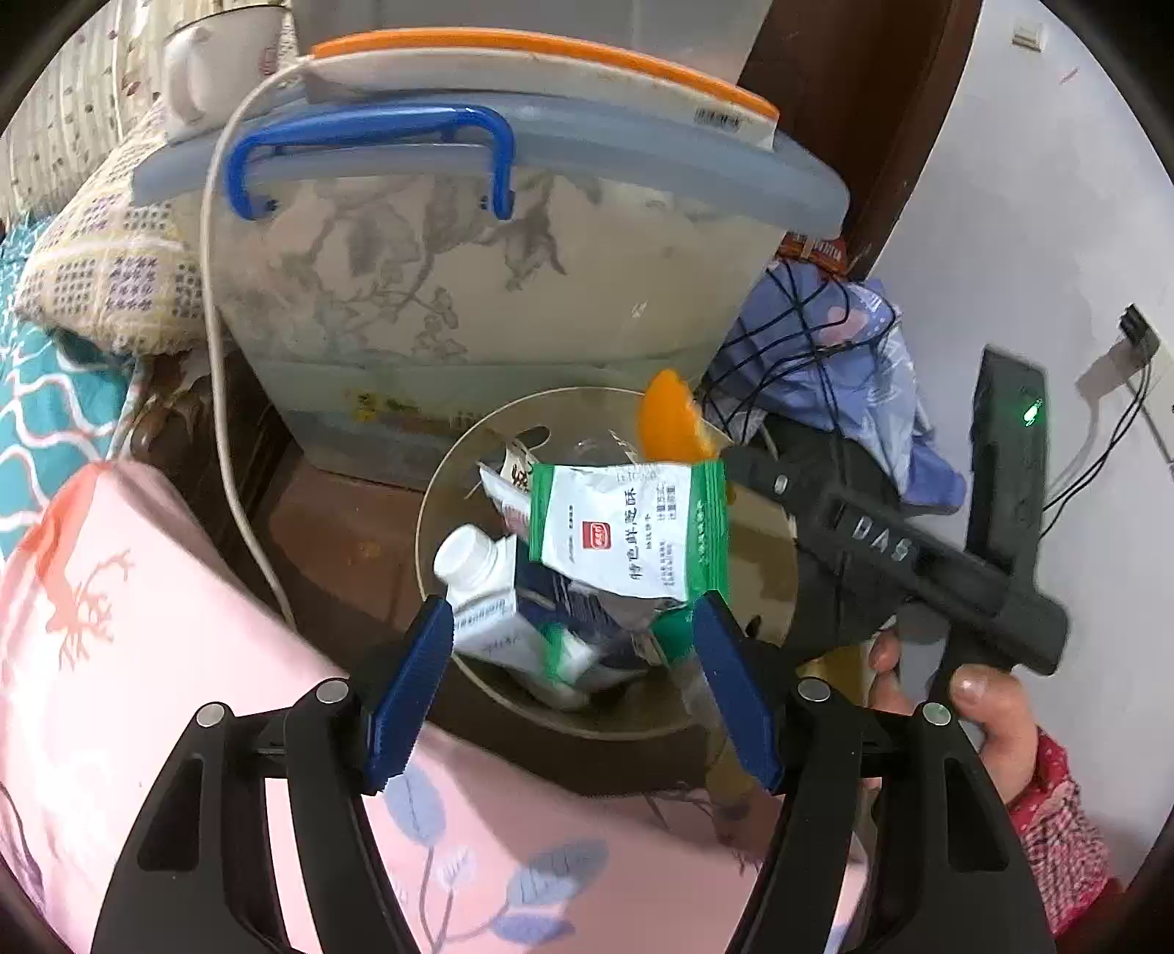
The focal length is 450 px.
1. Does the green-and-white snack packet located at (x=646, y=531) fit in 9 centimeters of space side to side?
yes
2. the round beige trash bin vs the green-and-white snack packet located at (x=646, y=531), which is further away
the round beige trash bin
